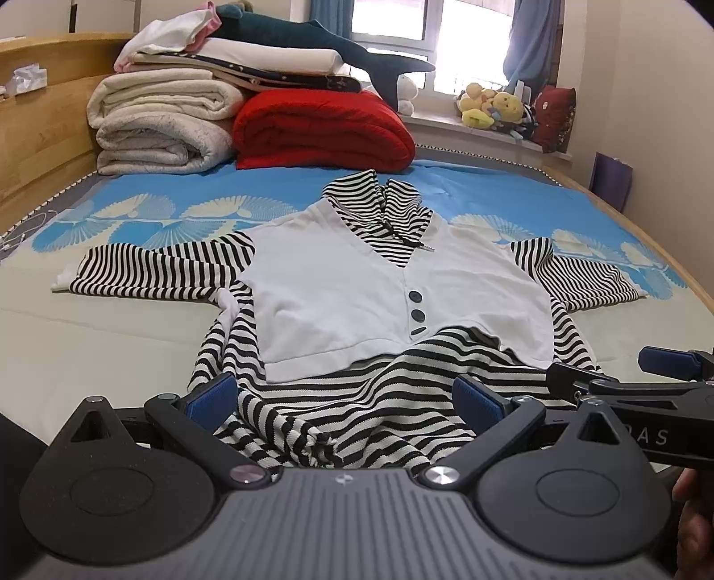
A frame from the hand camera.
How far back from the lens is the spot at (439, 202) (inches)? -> 33.0 inches.
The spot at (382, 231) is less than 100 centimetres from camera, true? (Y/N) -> Y.
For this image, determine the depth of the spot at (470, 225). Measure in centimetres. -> 73.7 centimetres.
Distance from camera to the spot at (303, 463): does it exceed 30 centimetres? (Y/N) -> N.
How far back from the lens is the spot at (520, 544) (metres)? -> 0.037 metres.
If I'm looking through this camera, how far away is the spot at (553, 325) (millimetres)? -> 432 millimetres.
